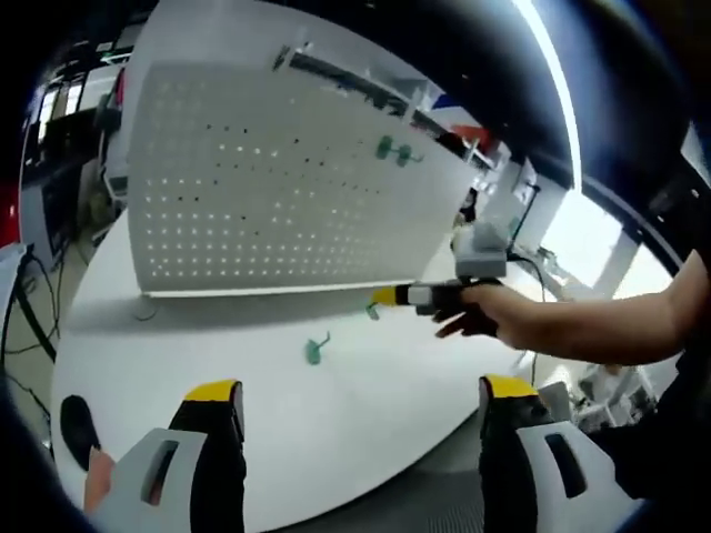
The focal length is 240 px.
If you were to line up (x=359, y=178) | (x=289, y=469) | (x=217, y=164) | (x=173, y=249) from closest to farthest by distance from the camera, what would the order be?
1. (x=289, y=469)
2. (x=217, y=164)
3. (x=173, y=249)
4. (x=359, y=178)

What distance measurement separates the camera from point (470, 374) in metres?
0.431

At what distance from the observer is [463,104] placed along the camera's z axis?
9.917ft

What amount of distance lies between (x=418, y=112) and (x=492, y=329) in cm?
308.3

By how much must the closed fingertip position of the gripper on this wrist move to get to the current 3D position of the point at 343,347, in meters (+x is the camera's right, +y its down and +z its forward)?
(-0.024, 0.081, 0.272)

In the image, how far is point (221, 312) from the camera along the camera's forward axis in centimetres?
35.0

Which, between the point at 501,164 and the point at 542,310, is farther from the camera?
the point at 501,164

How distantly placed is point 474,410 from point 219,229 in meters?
0.545

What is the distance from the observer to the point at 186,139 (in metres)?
0.206

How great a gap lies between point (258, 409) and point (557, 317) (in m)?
0.370

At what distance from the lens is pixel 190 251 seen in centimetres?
30.1

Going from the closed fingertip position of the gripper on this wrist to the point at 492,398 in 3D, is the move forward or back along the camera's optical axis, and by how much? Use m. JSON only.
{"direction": "back", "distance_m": 0.044}

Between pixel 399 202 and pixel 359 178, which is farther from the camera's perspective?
pixel 399 202

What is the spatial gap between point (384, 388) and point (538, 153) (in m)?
5.387

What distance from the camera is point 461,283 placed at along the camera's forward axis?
258 mm

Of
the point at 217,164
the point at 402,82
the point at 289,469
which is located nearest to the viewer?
the point at 289,469

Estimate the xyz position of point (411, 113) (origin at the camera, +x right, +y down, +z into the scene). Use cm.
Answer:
(60.4, -180.9, 222.8)

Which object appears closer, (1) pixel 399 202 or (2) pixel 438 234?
(1) pixel 399 202

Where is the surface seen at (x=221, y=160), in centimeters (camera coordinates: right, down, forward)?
(-18.4, -14.9, 25.3)

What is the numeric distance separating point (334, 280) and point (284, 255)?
0.142 metres

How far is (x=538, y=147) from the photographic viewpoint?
3095 mm

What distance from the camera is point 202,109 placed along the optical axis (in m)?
0.194

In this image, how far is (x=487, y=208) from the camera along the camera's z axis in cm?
463.7

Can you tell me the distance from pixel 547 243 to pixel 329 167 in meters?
5.511

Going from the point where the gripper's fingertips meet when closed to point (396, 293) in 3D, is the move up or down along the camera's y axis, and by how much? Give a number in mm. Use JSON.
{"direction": "up", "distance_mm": 22}

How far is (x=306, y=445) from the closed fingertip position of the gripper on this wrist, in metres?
0.203

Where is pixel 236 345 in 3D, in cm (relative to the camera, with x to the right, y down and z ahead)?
(-18.6, 11.3, 31.2)
